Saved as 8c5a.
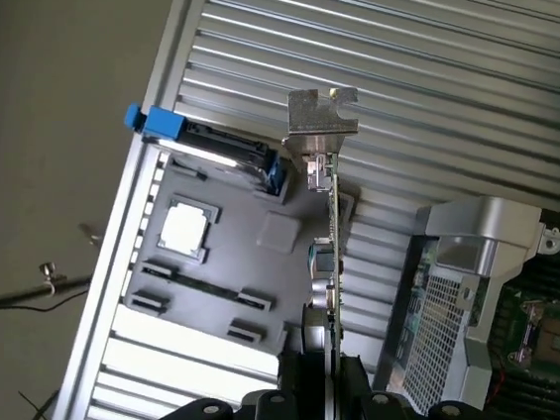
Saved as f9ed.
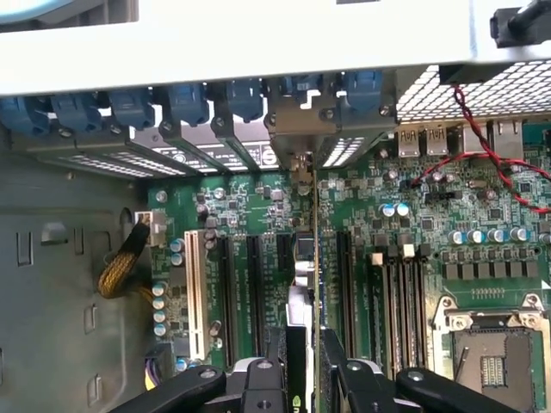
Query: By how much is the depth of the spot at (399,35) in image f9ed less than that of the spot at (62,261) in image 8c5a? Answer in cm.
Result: 122.4 cm
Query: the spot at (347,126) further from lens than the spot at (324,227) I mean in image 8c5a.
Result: No
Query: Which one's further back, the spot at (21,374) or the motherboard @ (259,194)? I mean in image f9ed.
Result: The motherboard @ (259,194)
